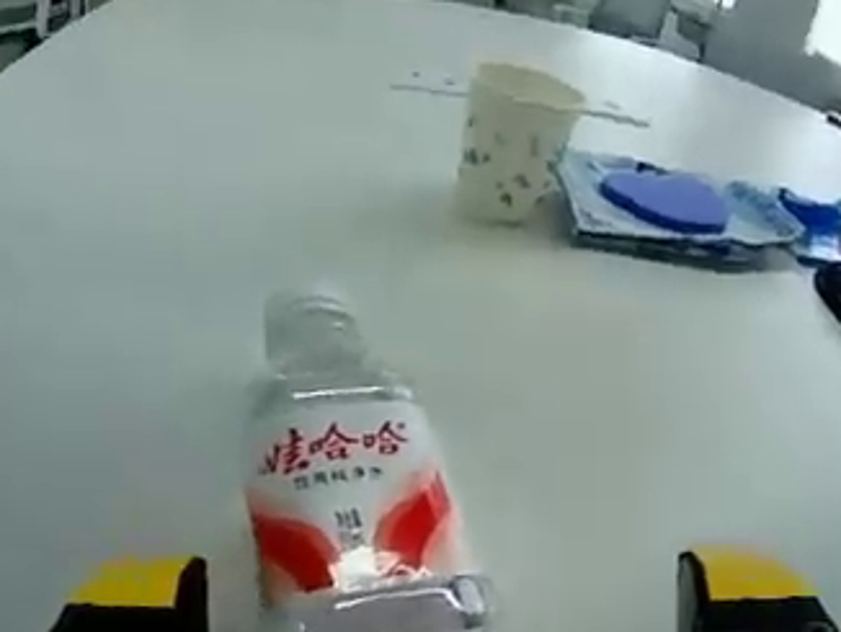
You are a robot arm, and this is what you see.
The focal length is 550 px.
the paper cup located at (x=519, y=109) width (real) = 5 centimetres
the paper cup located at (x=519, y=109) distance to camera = 26 centimetres
